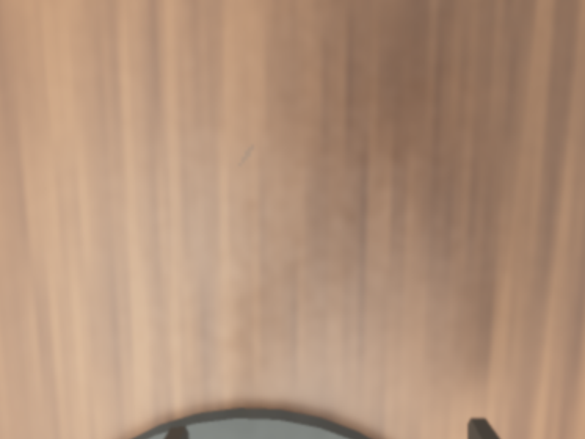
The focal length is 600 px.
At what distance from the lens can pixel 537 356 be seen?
4.64 inches

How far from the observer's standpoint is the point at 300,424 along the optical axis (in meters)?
0.119

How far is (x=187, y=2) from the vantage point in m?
0.107

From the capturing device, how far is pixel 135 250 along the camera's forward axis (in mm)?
117

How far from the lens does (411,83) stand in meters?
0.108

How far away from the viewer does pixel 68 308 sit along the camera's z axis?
0.120 m

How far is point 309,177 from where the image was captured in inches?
4.42

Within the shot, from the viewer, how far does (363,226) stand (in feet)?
0.374

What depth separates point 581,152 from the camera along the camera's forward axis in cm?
10.9
